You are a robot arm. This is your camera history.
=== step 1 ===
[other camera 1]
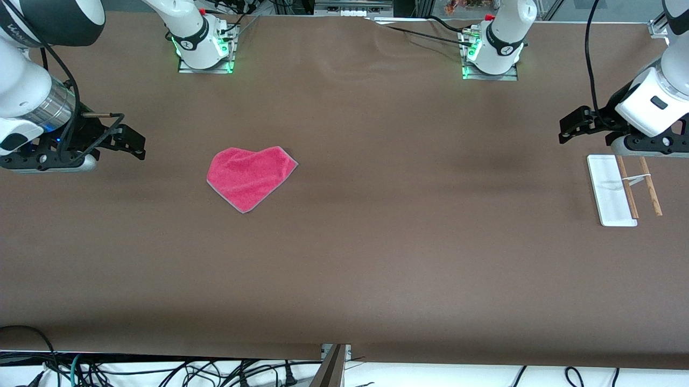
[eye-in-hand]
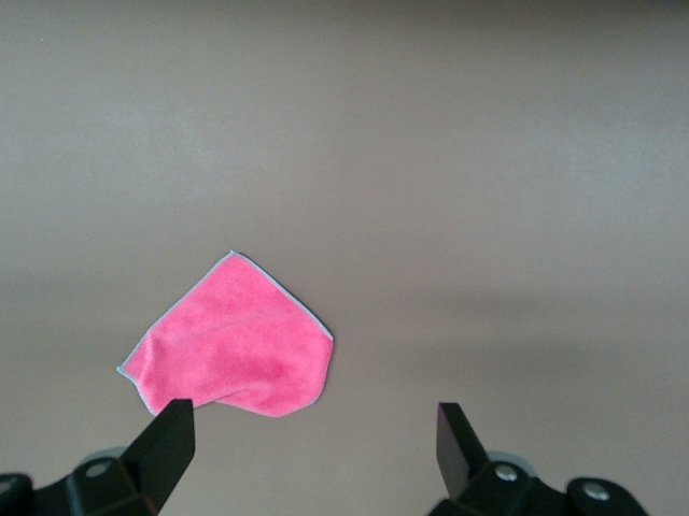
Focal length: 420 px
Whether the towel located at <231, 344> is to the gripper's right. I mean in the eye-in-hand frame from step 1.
Nope
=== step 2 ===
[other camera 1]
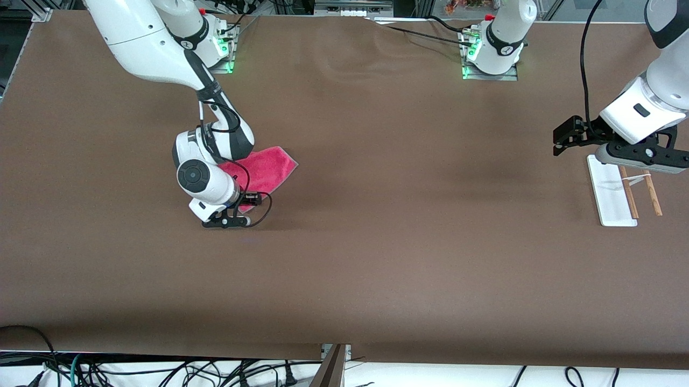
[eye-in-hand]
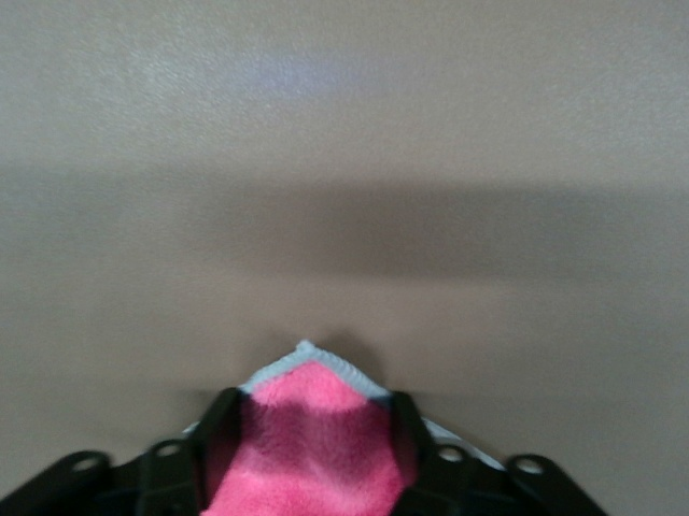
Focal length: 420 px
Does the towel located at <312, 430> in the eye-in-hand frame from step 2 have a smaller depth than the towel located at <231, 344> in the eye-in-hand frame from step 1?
Yep
